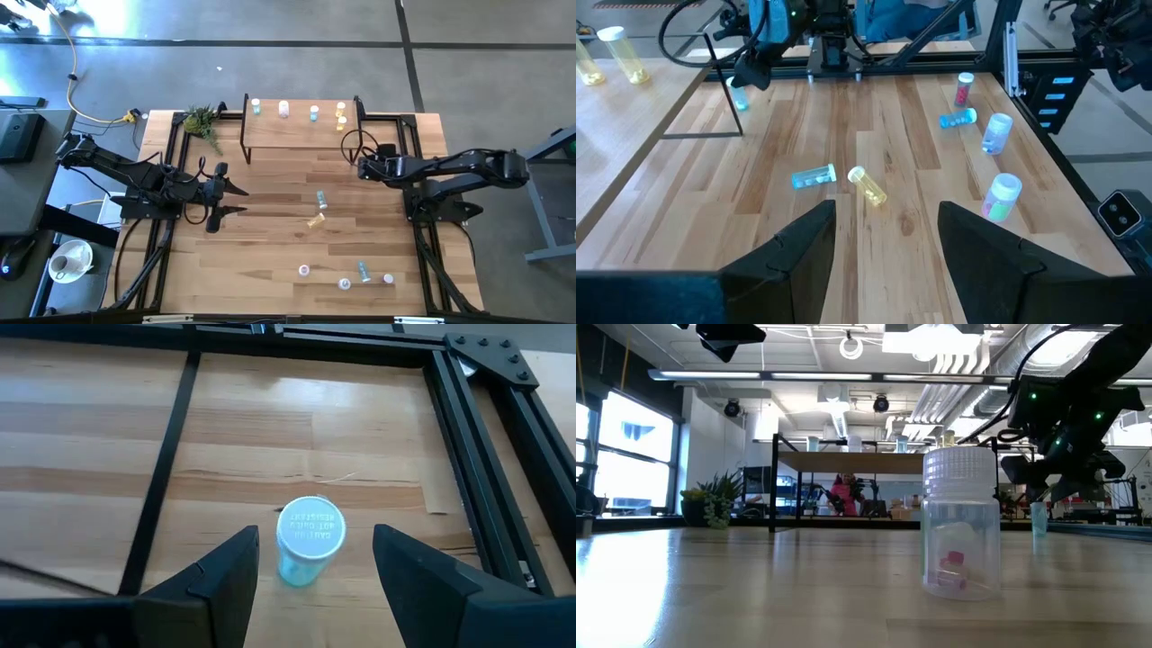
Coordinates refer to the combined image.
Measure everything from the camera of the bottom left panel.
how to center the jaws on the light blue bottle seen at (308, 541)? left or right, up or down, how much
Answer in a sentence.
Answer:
Relative to where the gripper currently aims, the light blue bottle seen at (308, 541) lies 0.5 centimeters to the left and 0.2 centimeters down.
